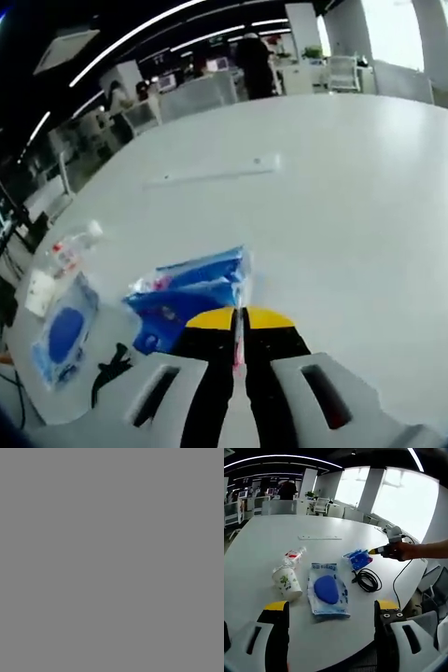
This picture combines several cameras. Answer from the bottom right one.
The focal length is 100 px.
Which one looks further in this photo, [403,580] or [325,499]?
[325,499]

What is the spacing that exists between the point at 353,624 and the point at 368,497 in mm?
3370

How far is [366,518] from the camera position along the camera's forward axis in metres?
2.409

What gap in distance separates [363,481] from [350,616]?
396.7 cm

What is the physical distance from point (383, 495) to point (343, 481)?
2330 millimetres

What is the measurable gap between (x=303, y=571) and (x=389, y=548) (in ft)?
1.162

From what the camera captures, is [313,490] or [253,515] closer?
[253,515]

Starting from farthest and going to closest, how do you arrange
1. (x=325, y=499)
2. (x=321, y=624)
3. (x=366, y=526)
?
(x=325, y=499) → (x=366, y=526) → (x=321, y=624)

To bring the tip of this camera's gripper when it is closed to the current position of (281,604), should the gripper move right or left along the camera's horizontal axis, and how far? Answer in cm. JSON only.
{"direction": "left", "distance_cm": 5.2}

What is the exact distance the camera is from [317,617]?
0.746 feet

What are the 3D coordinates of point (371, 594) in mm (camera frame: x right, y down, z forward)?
(136, 131, 341)

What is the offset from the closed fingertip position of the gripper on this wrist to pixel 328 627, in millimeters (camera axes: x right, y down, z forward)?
(-10, 124, 87)

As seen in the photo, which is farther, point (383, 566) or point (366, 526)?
point (366, 526)

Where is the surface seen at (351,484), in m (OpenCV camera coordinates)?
(0.672, -3.035, 3.130)

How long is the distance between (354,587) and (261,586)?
319 mm

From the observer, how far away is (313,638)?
17.4cm

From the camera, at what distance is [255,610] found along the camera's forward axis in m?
0.170

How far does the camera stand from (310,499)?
3056 millimetres

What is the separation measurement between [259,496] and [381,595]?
2.957 m

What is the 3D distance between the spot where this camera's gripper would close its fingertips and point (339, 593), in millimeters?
193

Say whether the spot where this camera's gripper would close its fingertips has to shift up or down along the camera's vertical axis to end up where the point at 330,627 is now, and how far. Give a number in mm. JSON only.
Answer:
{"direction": "down", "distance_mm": 126}

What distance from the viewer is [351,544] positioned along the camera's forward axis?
0.645 metres

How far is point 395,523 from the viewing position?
215.2 centimetres

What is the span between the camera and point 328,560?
441 millimetres

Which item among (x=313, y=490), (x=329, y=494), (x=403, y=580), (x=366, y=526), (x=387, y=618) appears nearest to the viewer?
(x=387, y=618)

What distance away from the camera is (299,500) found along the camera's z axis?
97.49 inches

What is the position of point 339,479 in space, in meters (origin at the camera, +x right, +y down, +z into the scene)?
(0.196, -3.888, 3.602)
